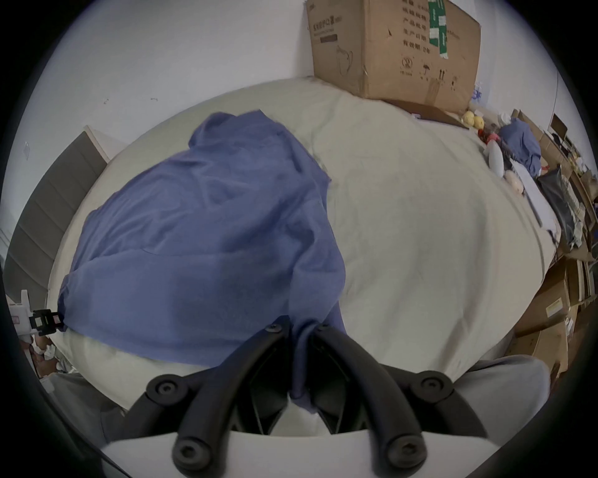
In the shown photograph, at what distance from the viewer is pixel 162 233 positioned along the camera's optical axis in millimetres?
181

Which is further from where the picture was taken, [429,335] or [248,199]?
[248,199]

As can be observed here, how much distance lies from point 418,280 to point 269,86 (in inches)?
34.00

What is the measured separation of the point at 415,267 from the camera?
13.6cm

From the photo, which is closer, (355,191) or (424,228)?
(424,228)

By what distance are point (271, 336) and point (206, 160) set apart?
26.3cm

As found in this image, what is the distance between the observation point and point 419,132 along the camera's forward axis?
0.26 m

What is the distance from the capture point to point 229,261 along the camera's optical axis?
15.4cm

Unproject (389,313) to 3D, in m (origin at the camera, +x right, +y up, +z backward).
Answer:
(0.073, -0.060, -0.123)

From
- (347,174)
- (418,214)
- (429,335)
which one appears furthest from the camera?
(347,174)

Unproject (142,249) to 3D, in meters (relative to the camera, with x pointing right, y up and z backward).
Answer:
(-0.209, -0.014, -0.176)

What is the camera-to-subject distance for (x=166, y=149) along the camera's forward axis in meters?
0.34

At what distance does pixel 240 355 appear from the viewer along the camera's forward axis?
0.06 metres

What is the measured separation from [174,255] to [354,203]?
8.03 inches

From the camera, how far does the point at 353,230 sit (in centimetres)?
16.0

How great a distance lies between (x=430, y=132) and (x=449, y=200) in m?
0.22

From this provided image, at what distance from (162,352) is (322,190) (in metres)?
0.23

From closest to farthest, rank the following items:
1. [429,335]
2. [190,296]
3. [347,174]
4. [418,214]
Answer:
1. [429,335]
2. [190,296]
3. [418,214]
4. [347,174]

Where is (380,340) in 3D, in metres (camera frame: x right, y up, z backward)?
(0.064, -0.079, -0.115)

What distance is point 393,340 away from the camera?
0.11 metres

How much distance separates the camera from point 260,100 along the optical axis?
0.43 meters

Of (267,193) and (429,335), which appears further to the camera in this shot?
(267,193)

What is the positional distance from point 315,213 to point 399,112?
402 mm
